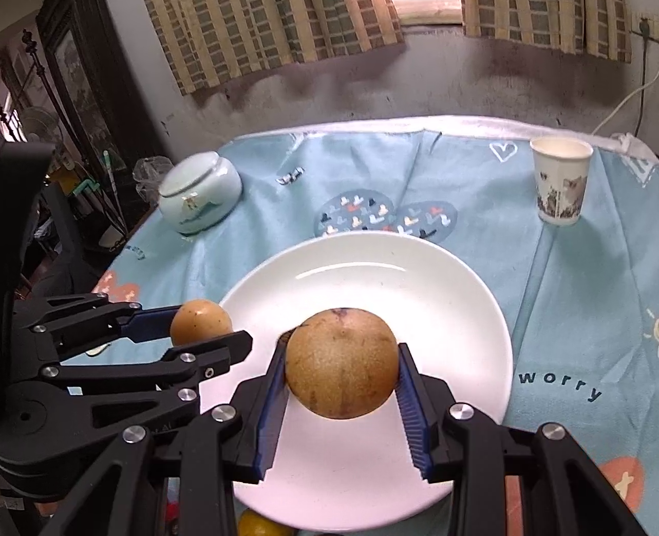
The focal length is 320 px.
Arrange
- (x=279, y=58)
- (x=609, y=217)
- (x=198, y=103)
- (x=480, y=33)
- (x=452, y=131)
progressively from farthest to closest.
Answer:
(x=198, y=103) → (x=279, y=58) → (x=480, y=33) → (x=452, y=131) → (x=609, y=217)

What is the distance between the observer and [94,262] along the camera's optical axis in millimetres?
1875

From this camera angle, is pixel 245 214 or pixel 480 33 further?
pixel 480 33

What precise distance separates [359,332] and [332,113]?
3.566 feet

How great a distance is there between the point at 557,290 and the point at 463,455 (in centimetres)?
24.2

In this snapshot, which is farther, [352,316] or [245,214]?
[245,214]

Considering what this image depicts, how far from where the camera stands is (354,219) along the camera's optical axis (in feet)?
1.225

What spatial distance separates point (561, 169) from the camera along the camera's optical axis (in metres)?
0.232

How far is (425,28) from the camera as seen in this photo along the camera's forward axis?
0.680m

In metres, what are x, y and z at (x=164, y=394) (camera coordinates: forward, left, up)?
(0.093, 0.058, -0.044)

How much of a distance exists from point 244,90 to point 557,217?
1.170 metres

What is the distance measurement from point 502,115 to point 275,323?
3.053 ft

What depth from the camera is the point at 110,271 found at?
452 mm

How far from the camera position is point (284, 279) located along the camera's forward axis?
1.012 feet

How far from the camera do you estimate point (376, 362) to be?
96mm

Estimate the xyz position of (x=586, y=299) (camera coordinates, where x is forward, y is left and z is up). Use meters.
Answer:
(0.210, -0.227, -0.027)

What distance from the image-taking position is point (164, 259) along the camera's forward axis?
17.10 inches

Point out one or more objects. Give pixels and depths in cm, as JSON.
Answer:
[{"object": "plate", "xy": [472, 297], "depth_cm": 22.7}]
